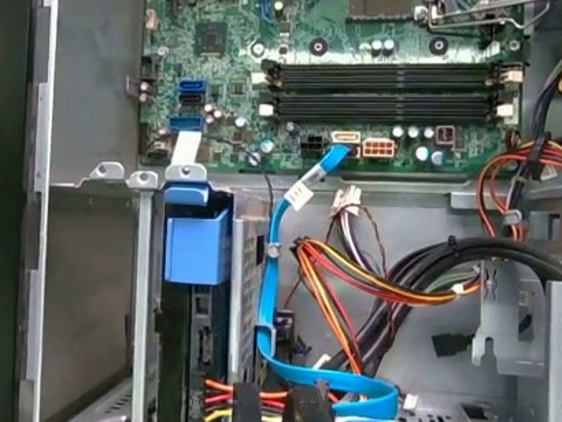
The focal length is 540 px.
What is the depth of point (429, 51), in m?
0.34
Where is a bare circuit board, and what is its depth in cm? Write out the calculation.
Pixel: (335, 3)
Edges: (145, 19), (528, 19)
Size in pixels = 528 - 145 = 383 px
True size ≈ 24.0 cm
Depth = focal length × true size / size in pixels = 540 × 24.0 / 383 = 33.8 cm
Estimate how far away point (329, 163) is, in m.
0.30
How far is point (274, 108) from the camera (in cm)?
34.7
